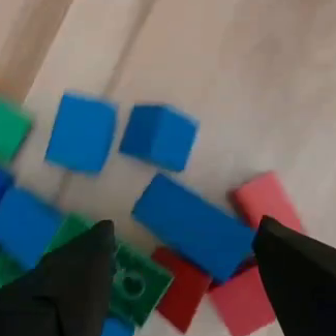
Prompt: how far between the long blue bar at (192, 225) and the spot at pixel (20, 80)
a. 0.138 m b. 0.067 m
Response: a

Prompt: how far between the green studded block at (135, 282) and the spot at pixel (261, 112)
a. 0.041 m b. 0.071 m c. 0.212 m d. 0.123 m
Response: d

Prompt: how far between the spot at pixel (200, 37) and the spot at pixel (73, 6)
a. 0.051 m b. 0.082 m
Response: b

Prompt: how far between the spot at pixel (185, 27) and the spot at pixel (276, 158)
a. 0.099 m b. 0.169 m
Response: a

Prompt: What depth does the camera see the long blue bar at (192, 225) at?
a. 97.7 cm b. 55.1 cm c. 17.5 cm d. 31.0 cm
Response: c

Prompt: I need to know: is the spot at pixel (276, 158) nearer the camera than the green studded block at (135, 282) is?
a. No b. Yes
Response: a

